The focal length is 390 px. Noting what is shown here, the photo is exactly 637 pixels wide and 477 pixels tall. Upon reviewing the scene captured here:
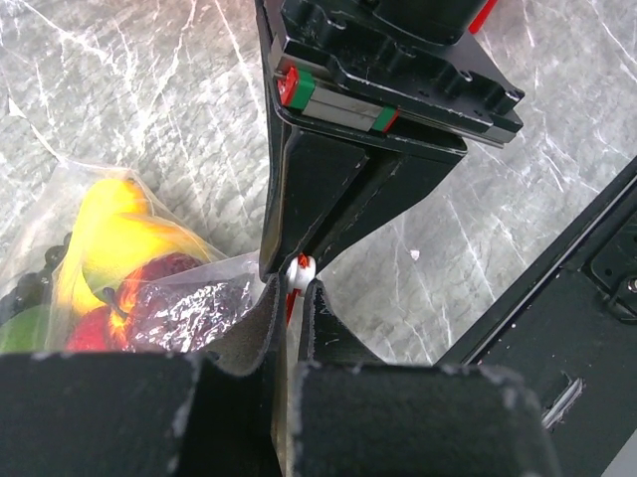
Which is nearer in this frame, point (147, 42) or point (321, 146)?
point (321, 146)

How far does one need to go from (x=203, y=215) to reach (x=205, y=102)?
109 mm

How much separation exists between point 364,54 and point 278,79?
0.074 ft

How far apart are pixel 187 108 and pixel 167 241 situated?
204mm

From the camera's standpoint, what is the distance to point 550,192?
34.0 centimetres

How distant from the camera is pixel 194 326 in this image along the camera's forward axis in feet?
0.557

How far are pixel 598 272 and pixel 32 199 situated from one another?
483 mm

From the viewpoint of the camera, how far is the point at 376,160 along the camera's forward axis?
0.115 m

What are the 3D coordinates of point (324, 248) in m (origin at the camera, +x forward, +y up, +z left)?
(0.144, -0.003, -0.003)

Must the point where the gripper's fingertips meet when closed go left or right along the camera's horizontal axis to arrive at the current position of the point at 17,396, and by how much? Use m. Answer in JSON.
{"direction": "left", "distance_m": 0.018}

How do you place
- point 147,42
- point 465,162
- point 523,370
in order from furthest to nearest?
point 147,42
point 465,162
point 523,370

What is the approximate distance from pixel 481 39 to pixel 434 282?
24.6 cm

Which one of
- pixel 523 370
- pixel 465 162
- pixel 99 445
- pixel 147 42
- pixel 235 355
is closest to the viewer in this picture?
pixel 99 445

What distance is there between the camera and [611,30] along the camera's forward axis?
38.0cm

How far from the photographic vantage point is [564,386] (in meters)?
0.300

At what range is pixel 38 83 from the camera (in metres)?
0.361

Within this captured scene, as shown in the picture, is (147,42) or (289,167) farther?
(147,42)

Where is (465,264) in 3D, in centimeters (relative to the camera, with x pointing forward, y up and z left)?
(32.5, -2.0, -12.4)

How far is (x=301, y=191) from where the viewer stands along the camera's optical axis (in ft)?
0.375

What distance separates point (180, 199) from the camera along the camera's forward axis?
13.23 inches

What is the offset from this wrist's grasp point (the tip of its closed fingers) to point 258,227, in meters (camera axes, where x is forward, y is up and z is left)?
(0.181, 0.030, 0.044)

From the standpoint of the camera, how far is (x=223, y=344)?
8.4 centimetres

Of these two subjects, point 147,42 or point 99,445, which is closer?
point 99,445

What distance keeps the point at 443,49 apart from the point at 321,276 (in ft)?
0.760

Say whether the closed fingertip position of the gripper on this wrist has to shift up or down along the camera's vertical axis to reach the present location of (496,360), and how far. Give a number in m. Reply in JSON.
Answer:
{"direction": "down", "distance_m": 0.077}

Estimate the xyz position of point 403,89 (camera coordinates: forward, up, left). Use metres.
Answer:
(0.093, 0.036, -0.021)

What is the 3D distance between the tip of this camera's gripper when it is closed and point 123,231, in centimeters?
11.4
